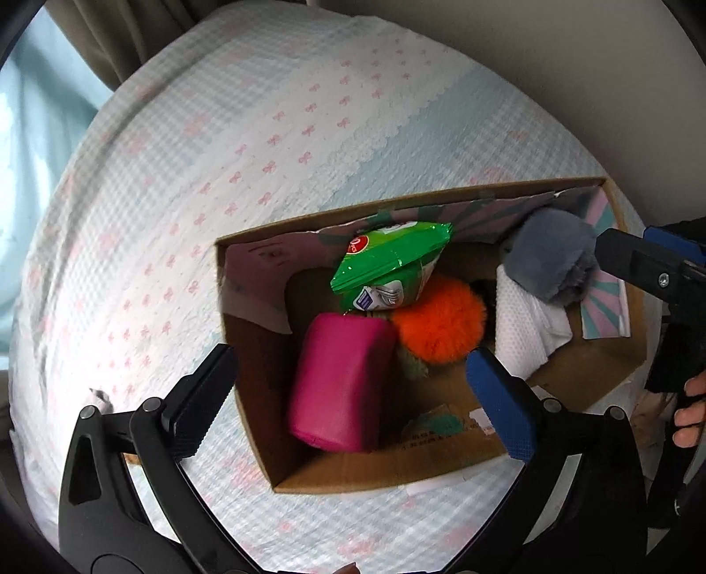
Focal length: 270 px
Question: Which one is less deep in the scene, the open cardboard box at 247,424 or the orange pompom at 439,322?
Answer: the open cardboard box

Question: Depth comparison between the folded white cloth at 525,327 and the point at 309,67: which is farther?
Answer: the point at 309,67

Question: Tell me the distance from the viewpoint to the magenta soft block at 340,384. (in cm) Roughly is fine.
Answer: roughly 17 centimetres

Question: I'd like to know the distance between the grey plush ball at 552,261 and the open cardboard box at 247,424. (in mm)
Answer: roughly 239 millimetres

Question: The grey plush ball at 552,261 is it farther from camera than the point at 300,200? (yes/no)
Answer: no

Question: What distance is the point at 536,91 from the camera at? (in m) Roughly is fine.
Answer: roughly 0.35 metres

